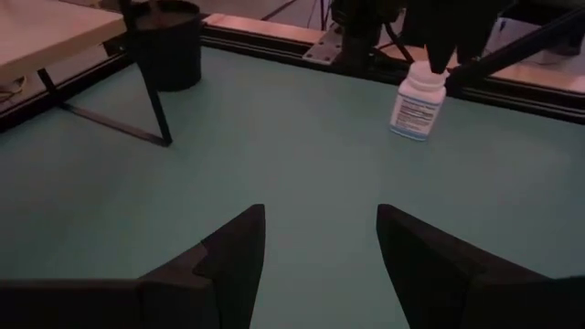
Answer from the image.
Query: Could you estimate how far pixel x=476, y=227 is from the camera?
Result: 10.9 inches
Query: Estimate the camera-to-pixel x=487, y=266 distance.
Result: 2.4 inches
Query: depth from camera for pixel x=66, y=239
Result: 10.5 inches
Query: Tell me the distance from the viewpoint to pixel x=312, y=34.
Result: 22.6 inches
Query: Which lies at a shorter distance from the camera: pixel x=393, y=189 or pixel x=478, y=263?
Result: Pixel x=478, y=263
